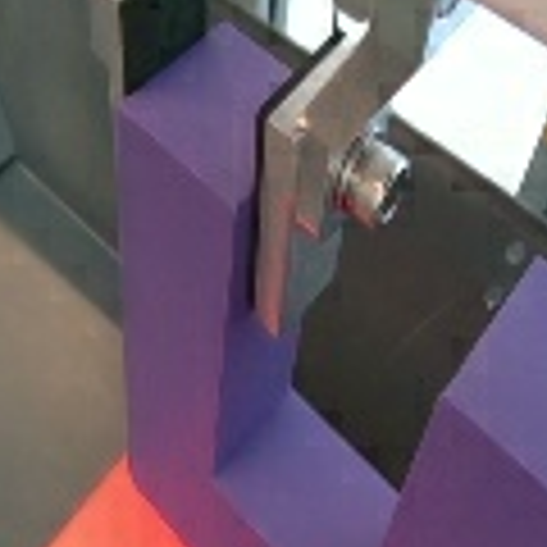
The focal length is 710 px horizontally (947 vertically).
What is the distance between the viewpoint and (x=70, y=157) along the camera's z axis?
47.4 centimetres

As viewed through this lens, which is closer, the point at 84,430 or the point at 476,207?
the point at 476,207

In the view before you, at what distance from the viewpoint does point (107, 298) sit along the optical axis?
1.497 feet

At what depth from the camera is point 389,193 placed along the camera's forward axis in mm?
115

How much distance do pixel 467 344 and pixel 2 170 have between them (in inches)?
13.09

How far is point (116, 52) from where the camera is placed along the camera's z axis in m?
0.132

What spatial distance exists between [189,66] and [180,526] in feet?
0.315

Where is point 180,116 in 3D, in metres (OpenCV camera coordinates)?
(-0.018, -0.022, 0.134)

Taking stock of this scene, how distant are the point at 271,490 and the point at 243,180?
0.224 ft

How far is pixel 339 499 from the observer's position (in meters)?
0.172

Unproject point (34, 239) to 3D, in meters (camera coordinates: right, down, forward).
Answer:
(-0.163, -0.018, 0.473)

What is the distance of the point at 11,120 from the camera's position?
502 millimetres

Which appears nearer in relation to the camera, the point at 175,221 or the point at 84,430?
the point at 175,221

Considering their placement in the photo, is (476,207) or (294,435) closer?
(294,435)

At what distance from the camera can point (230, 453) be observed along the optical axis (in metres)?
0.170

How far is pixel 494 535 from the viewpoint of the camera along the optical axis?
11.3 centimetres

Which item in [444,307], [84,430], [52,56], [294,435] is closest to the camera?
[294,435]

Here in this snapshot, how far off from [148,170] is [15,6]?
378 mm

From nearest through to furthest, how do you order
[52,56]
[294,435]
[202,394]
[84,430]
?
[202,394] → [294,435] → [84,430] → [52,56]

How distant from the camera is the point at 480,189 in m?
0.338

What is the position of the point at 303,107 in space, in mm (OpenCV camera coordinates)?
(4, -19, 116)

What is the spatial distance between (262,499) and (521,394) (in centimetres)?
7.6

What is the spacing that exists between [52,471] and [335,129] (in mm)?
321
